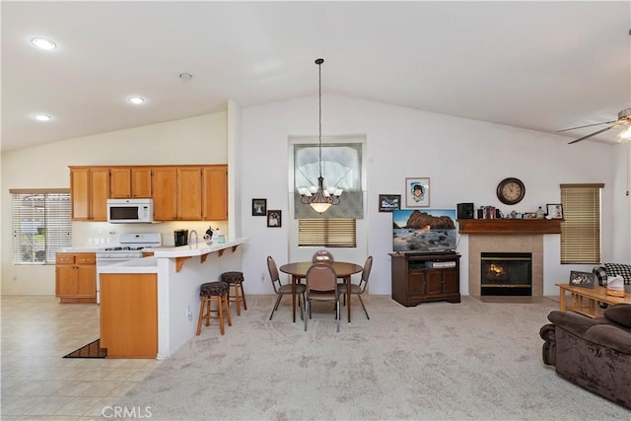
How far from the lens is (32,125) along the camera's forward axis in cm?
481

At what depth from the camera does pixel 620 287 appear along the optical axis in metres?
3.53

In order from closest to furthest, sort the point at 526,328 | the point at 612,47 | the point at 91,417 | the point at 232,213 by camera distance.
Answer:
the point at 91,417
the point at 612,47
the point at 526,328
the point at 232,213

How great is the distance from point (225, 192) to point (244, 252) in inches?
45.8

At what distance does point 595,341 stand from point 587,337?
0.06m

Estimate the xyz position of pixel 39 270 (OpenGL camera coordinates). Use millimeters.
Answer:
(-5125, -1118, -5676)

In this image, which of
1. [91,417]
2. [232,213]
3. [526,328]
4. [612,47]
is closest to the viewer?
[91,417]

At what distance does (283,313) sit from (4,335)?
340 centimetres

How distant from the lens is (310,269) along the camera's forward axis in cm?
370

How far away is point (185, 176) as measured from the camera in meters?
5.35

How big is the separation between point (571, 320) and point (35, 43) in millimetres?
5387

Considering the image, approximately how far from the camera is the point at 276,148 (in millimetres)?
5680

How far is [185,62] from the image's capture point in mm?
3672

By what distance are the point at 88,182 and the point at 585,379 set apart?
7.07 m

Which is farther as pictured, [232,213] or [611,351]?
[232,213]

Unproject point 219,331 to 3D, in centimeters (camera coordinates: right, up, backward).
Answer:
(-118, -149, -374)

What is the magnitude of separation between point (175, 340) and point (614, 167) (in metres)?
7.36

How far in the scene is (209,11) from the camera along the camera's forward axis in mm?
2822

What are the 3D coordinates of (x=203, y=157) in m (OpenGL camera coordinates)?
(-2.09, 0.99, -5.69)

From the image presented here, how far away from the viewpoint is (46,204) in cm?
575

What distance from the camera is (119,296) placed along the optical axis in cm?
311

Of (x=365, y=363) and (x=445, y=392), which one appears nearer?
(x=445, y=392)

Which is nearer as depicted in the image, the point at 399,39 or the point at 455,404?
the point at 455,404
